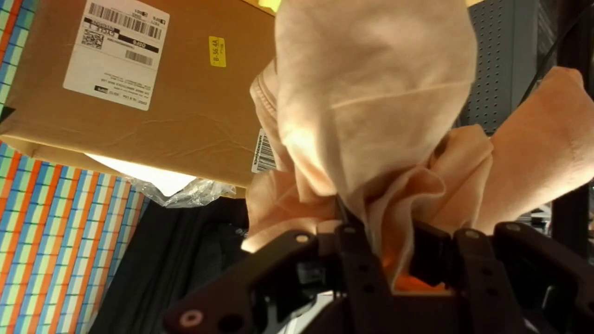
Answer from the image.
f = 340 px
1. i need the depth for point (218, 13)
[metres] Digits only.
0.552
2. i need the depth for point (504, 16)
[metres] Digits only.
1.067
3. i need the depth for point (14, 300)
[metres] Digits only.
0.755
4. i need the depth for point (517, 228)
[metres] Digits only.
0.119
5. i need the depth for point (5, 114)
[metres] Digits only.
0.400
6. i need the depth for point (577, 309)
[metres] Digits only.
0.090
